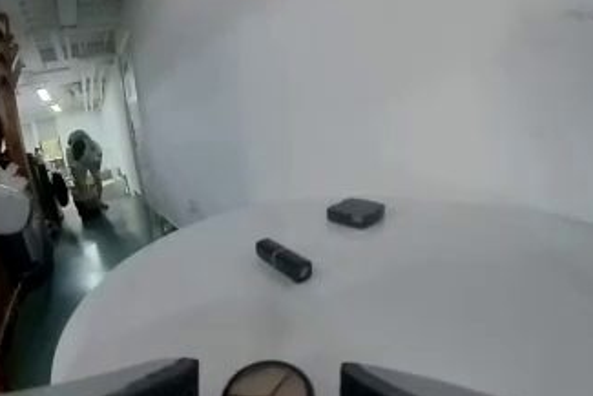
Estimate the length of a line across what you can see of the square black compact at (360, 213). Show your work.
Actual size ≈ 8.0 cm
Edge pixels: (327, 213), (384, 213)
Size in the image = 384 − 327 = 57 px
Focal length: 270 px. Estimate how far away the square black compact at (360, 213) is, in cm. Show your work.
Distance from the camera = focal length × actual size ÷ size in the image = 270 × 8.0 ÷ 57 = 37.9 cm
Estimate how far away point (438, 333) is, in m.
0.174
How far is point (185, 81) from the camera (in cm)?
140.5
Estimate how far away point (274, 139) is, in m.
0.907
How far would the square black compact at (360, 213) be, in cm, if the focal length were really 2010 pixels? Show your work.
Distance from the camera = focal length × actual size ÷ size in the image = 2010 × 8.0 ÷ 57 = 282.1 cm
